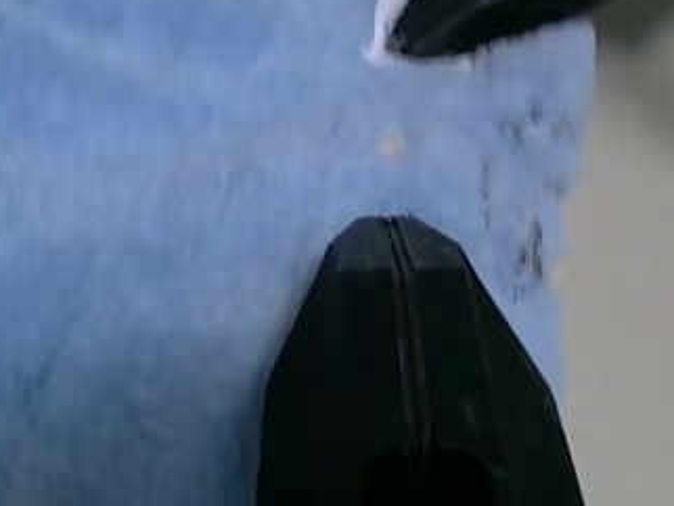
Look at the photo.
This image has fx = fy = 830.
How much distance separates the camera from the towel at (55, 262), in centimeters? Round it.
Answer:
About 14 cm.
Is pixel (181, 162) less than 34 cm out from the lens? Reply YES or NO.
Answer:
YES.
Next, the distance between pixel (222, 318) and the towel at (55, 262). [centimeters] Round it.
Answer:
About 3 cm.
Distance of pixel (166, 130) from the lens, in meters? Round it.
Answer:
About 0.15 m.
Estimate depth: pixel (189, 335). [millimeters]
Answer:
About 131 mm.
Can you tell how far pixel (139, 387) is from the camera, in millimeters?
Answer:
About 127 mm.
